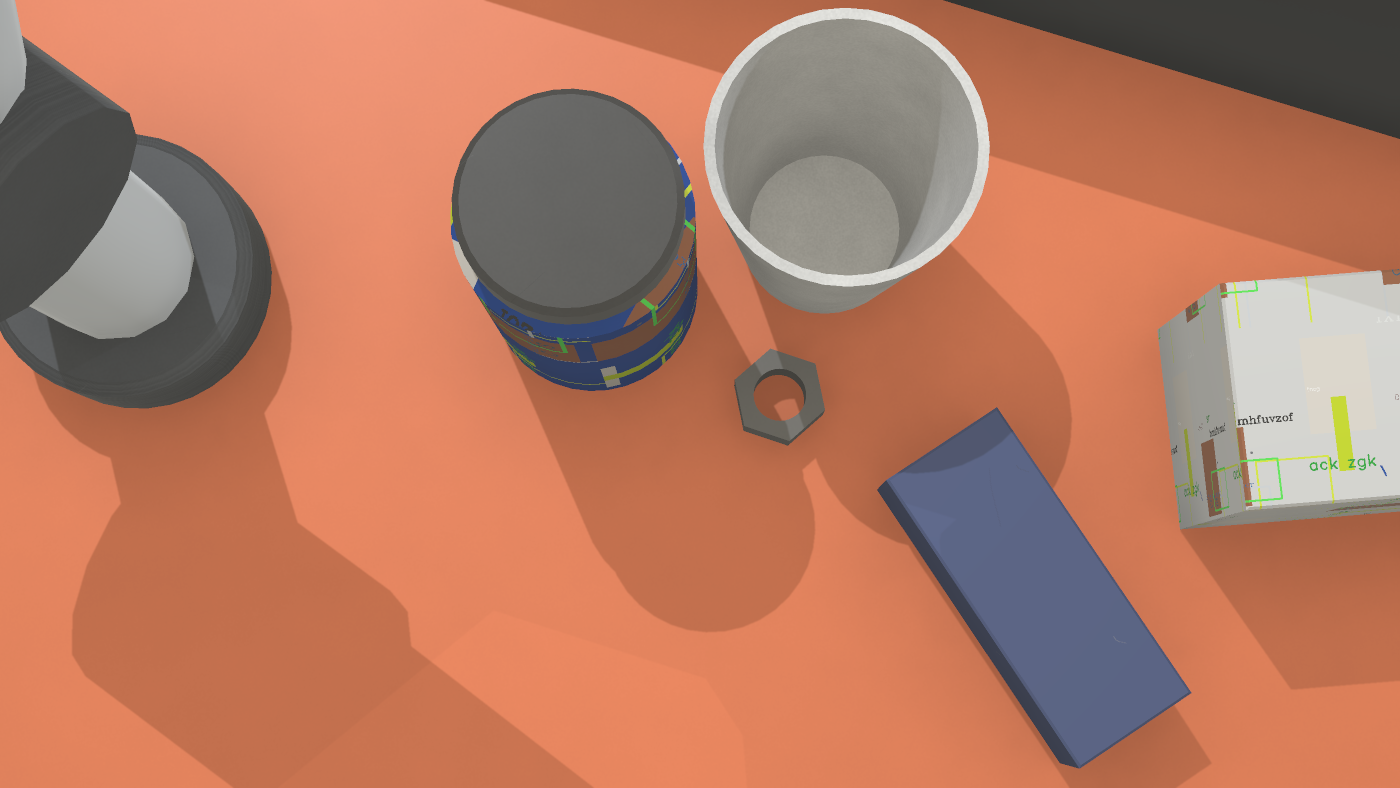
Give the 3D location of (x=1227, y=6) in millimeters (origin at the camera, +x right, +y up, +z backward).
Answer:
(154, 113, -586)

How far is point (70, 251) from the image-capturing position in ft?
1.588

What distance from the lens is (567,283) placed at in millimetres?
511

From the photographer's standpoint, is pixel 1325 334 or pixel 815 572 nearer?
pixel 1325 334

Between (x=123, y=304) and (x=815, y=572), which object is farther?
(x=815, y=572)

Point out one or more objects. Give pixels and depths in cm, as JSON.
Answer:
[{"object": "cup", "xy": [844, 155], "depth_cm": 64.0}, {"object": "nut", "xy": [784, 368], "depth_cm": 62.4}]

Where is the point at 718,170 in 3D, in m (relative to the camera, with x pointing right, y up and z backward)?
(0.005, 0.060, -0.542)

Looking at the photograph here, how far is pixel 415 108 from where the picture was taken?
0.649 m

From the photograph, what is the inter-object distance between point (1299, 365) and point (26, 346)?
1.223 feet

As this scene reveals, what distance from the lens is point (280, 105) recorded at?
0.649 meters

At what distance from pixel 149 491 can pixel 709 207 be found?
0.199 metres

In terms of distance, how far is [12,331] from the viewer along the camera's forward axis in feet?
1.983

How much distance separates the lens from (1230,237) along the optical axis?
642mm

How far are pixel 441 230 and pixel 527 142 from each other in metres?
0.134

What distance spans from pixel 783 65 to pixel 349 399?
180 millimetres

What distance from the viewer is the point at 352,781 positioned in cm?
62.1

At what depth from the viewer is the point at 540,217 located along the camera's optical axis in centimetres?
51.3

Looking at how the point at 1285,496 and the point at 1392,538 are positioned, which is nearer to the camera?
the point at 1285,496
